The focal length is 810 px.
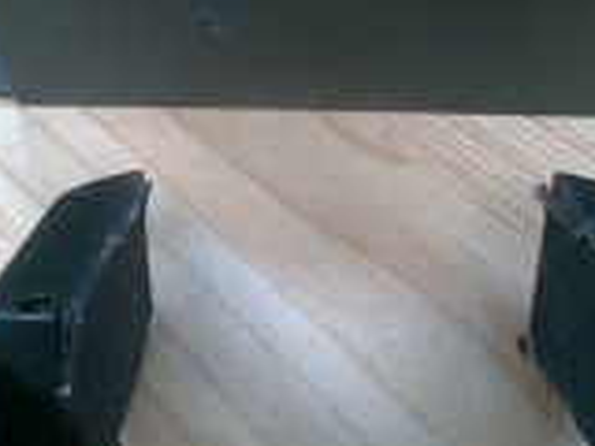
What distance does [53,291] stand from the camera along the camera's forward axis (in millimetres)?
68

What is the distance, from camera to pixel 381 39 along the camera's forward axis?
112 millimetres

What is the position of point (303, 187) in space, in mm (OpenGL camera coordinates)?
(1, 5, -120)

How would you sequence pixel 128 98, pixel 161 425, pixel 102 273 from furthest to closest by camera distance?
pixel 128 98
pixel 161 425
pixel 102 273

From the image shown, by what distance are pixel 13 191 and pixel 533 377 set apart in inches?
3.07

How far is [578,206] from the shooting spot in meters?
0.09

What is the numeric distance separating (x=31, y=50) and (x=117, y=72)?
12mm

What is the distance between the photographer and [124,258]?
83 millimetres

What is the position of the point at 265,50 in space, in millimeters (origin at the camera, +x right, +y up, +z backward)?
(-5, 25, -114)

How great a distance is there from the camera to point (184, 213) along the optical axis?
11.7cm

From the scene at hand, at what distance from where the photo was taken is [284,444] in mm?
102

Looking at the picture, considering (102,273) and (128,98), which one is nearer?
(102,273)

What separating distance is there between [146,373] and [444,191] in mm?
50

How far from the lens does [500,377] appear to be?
0.11 m

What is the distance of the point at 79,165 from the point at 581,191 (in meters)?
0.07

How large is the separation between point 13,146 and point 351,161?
0.170 feet

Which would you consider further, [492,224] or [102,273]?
[492,224]

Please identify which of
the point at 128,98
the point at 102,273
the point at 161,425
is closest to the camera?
the point at 102,273

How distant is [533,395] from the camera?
0.11 meters

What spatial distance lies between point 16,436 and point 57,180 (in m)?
0.06

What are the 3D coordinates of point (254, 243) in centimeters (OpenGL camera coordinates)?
(-0.6, -0.3, -11.5)

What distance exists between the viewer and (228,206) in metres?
0.12

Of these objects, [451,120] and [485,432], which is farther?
[451,120]
